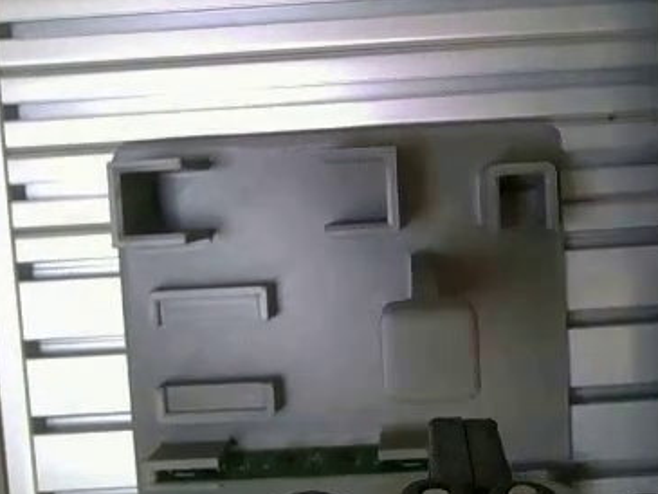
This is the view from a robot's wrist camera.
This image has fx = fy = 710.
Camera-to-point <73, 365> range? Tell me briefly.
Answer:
The camera sees point <73, 365> at a depth of 37.8 cm.
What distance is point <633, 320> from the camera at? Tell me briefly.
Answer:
From the viewpoint of this photo, point <633, 320> is 34.1 cm away.
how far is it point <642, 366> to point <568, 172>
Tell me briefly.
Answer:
Straight-line distance, point <642, 366> to point <568, 172>: 10.5 cm.
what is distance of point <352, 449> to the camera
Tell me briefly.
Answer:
Point <352, 449> is at a depth of 35.5 cm.
